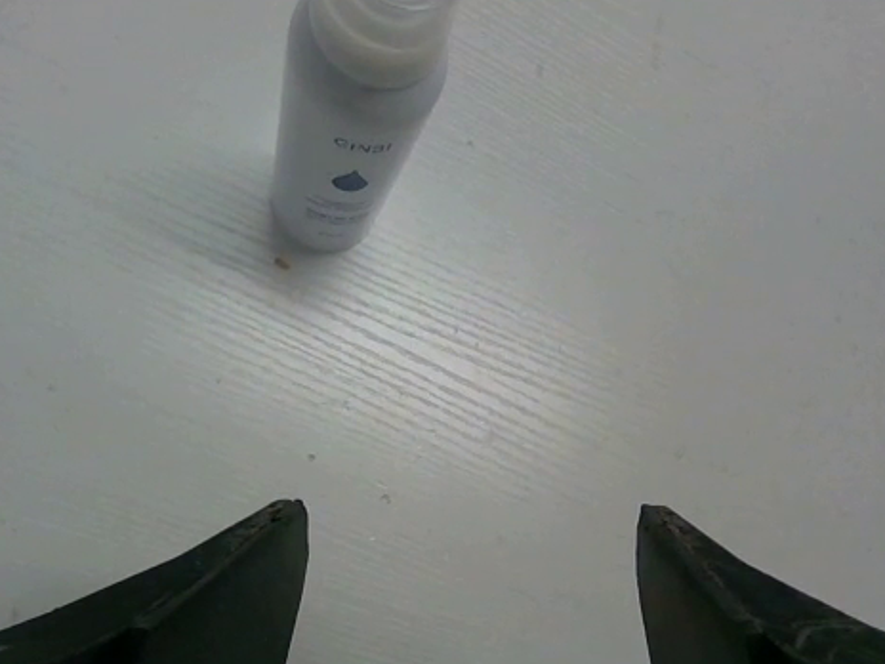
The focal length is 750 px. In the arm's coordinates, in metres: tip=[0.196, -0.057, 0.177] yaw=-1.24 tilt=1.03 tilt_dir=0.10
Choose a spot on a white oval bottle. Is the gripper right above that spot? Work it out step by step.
White oval bottle: at (370, 29)
Going straight down, the gripper lands at: (336, 515)
Gap right in the image ~ -0.018 m (measured in the arm's xy plane; from this camera angle, the point appears right of the landing spot)
Gap up in the image ~ 0.113 m
Image right, in the arm's axes = (cos(yaw), sin(yaw)) = (cos(-1.24), sin(-1.24)) = (0.325, -0.946)
Image up, in the arm's axes = (-sin(yaw), cos(yaw)) = (0.946, 0.325)
Move = gap right * image right + gap up * image up = -0.018 * (0.325, -0.946) + 0.113 * (0.946, 0.325) = (0.101, 0.054) m
Target = tip + move = (0.196, -0.057) + (0.101, 0.054) = (0.297, -0.003) m
Length of the move = sqrt(0.101**2 + 0.054**2) = 0.115 m
Lined up (within 0.02 m)? 0.115 >= 0.02, so no
